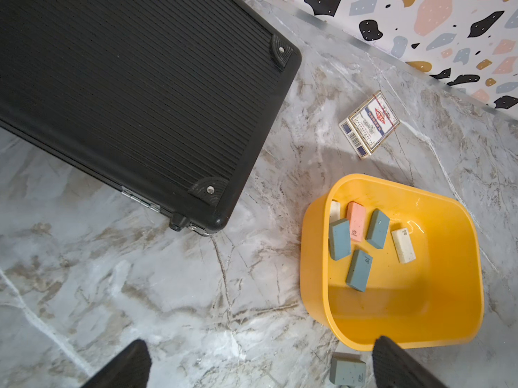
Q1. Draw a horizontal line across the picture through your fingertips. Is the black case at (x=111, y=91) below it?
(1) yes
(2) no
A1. 2

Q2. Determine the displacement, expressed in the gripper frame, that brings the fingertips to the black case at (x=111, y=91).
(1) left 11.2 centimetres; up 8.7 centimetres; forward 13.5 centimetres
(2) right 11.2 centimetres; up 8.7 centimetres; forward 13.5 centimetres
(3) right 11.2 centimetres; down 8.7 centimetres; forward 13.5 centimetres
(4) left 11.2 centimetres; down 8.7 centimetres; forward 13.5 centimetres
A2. 1

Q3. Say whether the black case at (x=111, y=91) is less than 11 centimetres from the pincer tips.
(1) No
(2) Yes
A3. 1

